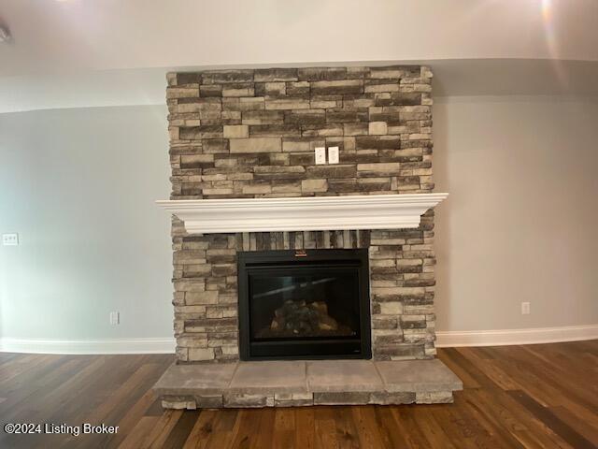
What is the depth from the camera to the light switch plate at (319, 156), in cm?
268.6
